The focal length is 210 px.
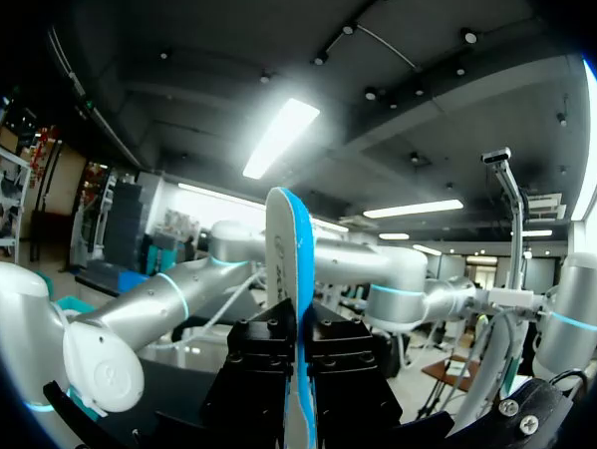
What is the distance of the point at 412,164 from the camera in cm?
283.3

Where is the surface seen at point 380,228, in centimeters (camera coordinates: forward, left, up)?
(520.6, -212.6, -11.5)

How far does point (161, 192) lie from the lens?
4.14 meters

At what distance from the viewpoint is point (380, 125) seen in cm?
196.8

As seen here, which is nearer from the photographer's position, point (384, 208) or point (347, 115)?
point (347, 115)

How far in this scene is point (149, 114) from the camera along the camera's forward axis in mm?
2727

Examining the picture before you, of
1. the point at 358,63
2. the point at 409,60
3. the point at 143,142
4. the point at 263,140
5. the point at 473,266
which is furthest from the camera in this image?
the point at 473,266

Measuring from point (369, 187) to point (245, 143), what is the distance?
2.42 meters

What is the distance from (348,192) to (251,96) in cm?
281.9

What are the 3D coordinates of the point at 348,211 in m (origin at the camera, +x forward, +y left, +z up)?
(5.089, -1.226, 0.331)

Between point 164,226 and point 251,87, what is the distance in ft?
11.42

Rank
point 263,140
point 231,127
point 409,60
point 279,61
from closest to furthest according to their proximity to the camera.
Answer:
point 409,60
point 279,61
point 263,140
point 231,127

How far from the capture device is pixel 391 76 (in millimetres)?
1556

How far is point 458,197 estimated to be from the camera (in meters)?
3.19

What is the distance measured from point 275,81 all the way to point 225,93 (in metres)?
0.75

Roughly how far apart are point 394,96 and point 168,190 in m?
4.76

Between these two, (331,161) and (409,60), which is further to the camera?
(331,161)

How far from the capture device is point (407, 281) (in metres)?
0.40

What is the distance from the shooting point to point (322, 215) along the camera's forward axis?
16.533 feet

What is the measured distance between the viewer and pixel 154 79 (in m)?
1.91

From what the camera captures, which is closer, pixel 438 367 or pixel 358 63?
pixel 438 367

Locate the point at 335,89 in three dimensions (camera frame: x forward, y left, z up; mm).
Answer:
(1957, -406, 1489)

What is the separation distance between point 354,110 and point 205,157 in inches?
127.59
